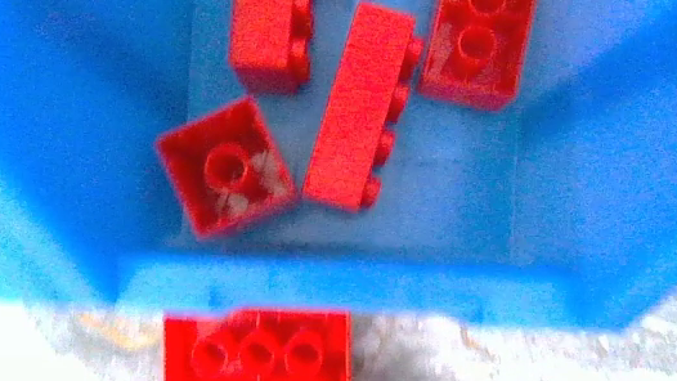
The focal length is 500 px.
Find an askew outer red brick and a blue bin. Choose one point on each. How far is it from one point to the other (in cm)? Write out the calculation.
Askew outer red brick: pixel (380, 57), depth ≈ 15.8 cm
Blue bin: pixel (560, 209), depth ≈ 15.4 cm
Offset in the image plane ≈ 7.3 cm
Depth offset = 15.8 − 15.4 = 0.4 cm
Total distance = √(offset in the image plane² + depth offset²) = √(7.3² + 0.4²) = 7.3 cm
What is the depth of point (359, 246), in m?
0.189
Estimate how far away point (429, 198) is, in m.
0.189
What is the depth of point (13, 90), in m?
0.092
